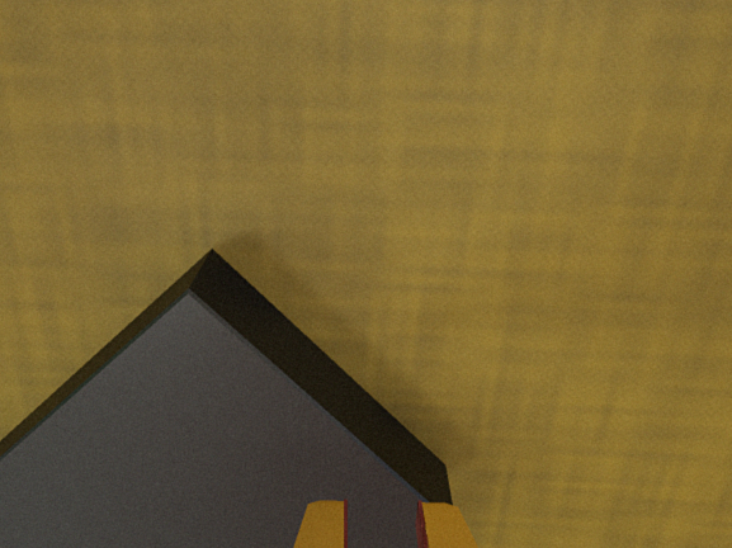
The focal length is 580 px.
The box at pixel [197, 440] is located two inches from the end effector's fingertips.
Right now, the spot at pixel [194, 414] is two inches from the gripper tips.
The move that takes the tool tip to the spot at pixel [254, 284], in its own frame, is one inch left, one inch up and two inches forward.
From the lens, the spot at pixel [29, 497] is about seven inches away.
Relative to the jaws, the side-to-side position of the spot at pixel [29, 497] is four inches left.
